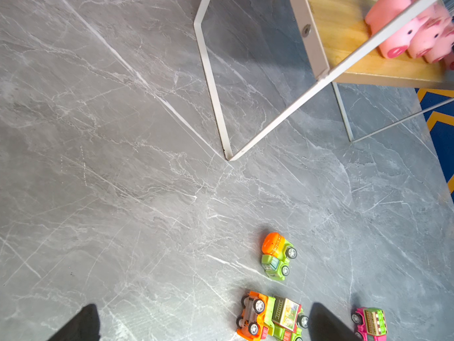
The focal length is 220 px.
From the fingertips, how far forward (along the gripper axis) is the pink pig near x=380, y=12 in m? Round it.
Approx. 0.17 metres.
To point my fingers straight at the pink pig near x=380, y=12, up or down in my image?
Up.
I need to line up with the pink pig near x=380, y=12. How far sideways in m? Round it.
0.15 metres right.
